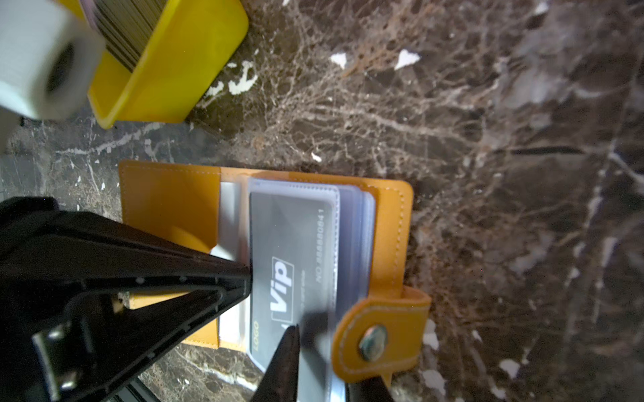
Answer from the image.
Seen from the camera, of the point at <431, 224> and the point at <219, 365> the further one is the point at <219, 365>.
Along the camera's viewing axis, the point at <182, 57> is 10.6 centimetres out.
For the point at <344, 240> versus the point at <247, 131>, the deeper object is the point at <247, 131>.
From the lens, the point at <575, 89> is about 6.6 centimetres away.
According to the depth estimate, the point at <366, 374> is 6.5 centimetres from the camera.
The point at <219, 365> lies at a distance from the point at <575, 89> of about 21.9 centimetres.
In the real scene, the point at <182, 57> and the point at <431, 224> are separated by 13.1 centimetres, point to point.
